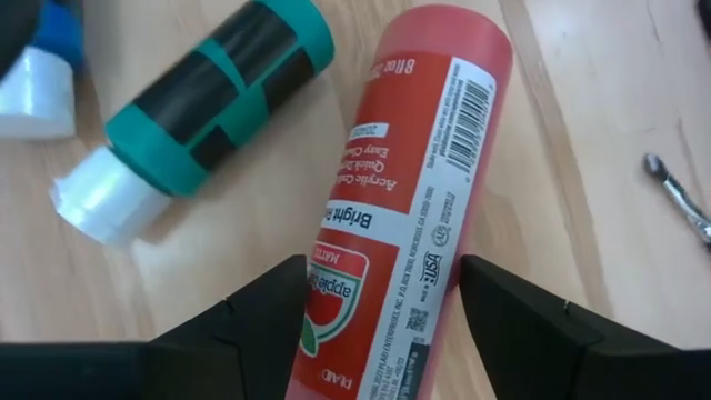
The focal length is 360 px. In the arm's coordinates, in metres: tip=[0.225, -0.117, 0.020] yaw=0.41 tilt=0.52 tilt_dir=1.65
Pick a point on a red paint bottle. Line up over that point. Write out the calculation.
Red paint bottle: pixel (411, 189)
Where the gripper would land: (391, 266)
Offset right in the image ≈ 0.002 m
Offset up in the image ≈ 0.021 m
Image right, in the arm's axes = (cos(yaw), sin(yaw)) = (cos(0.41), sin(0.41)) = (0.917, 0.399)
Image up, in the arm's axes = (-sin(yaw), cos(yaw)) = (-0.399, 0.917)
Move = offset right × image right + offset up × image up = 0.002 × (0.917, 0.399) + 0.021 × (-0.399, 0.917) = (-0.007, 0.020) m
Goal = tip + move = (0.225, -0.117) + (-0.007, 0.020) = (0.218, -0.097) m
Length of the move = √((-0.007)² + 0.020²) = 0.021 m
Lined up before moving (within 0.02 m)? 0.021 ≥ 0.02, so no
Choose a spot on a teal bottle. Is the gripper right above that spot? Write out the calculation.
Teal bottle: pixel (201, 111)
Where the gripper would land: (391, 266)
Offset right in the image ≈ -0.057 m
Offset up in the image ≈ 0.045 m
Image right, in the arm's axes = (cos(yaw), sin(yaw)) = (cos(0.41), sin(0.41)) = (0.917, 0.399)
Image up, in the arm's axes = (-sin(yaw), cos(yaw)) = (-0.399, 0.917)
Move = offset right × image right + offset up × image up = -0.057 × (0.917, 0.399) + 0.045 × (-0.399, 0.917) = (-0.070, 0.019) m
Goal = tip + move = (0.225, -0.117) + (-0.070, 0.019) = (0.155, -0.098) m
Length of the move = √((-0.070)² + 0.019²) = 0.073 m
Lined up (within 0.02 m)? 0.073 ≥ 0.02, so no
